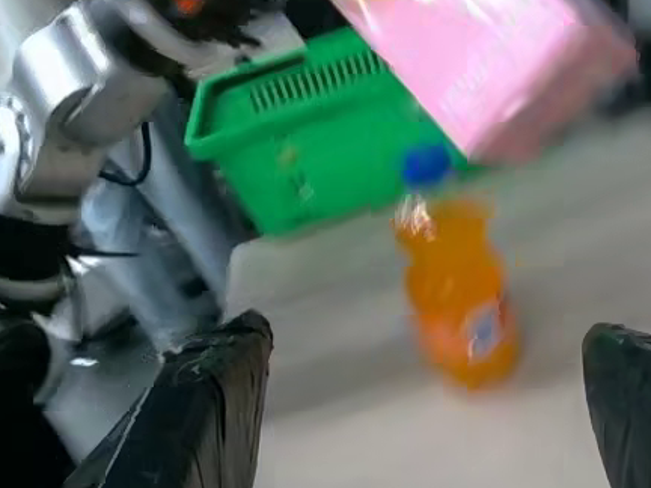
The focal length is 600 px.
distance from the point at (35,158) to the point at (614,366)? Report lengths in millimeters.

328

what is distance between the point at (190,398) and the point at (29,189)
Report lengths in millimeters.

320

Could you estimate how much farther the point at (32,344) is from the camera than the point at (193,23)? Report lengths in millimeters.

75

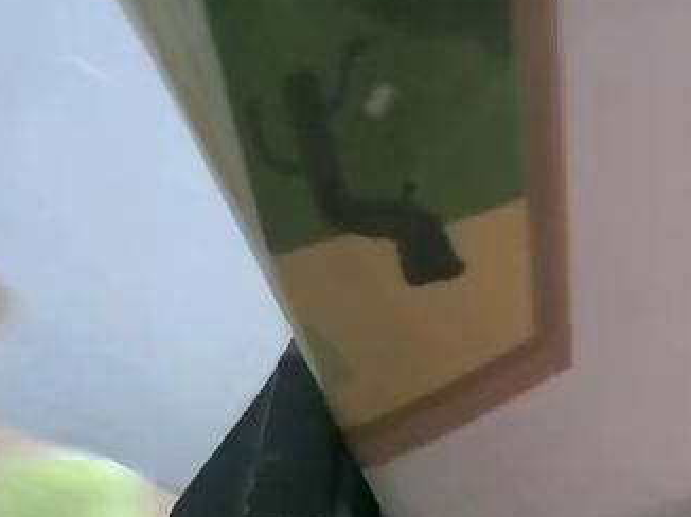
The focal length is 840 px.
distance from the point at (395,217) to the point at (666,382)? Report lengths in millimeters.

24

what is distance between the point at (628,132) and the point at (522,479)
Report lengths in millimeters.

27

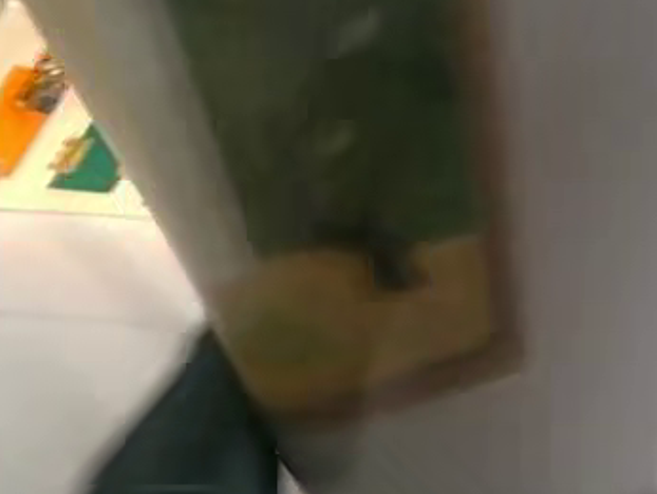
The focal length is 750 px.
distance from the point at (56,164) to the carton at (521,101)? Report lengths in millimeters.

445

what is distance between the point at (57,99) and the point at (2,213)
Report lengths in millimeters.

85

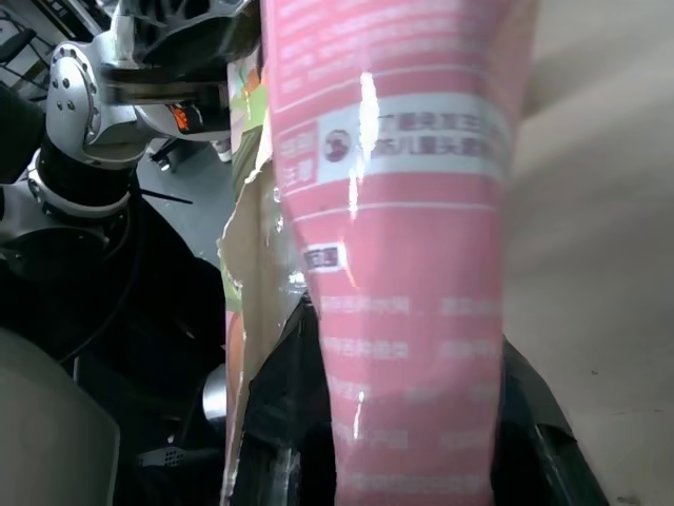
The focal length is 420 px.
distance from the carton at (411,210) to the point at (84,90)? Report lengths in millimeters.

253

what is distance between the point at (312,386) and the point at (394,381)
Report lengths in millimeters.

14

